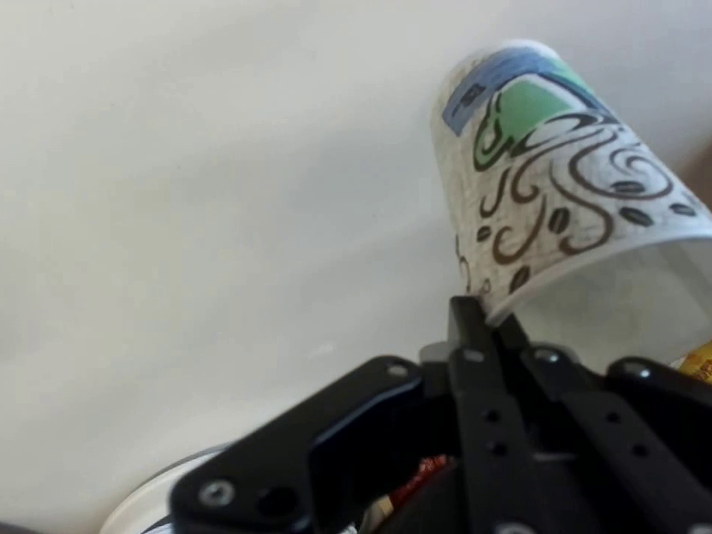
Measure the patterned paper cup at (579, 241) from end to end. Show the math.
True span ≈ 12.2 cm
Endpoints: (435, 106), (693, 348)
Span in the image = sqrt((693 - 435)^2 + (348 - 106)^2) = 354 px
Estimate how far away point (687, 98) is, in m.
0.321
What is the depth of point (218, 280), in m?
0.302
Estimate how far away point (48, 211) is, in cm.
25.0
